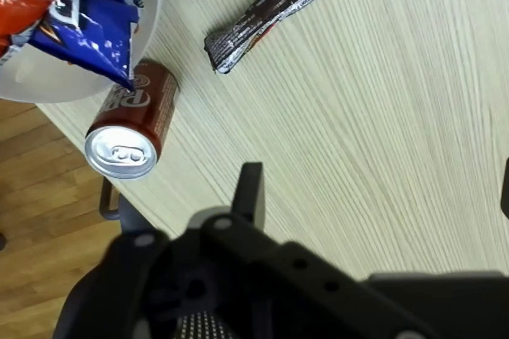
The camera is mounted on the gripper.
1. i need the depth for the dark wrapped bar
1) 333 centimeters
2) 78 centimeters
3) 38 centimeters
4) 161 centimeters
3
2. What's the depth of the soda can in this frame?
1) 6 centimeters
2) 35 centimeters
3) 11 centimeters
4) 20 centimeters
2
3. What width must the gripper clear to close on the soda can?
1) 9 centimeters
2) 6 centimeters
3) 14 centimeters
2
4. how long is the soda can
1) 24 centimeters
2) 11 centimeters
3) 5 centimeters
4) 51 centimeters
2
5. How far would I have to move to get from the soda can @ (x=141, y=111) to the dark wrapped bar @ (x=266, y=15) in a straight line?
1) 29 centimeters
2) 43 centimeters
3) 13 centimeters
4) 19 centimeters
3
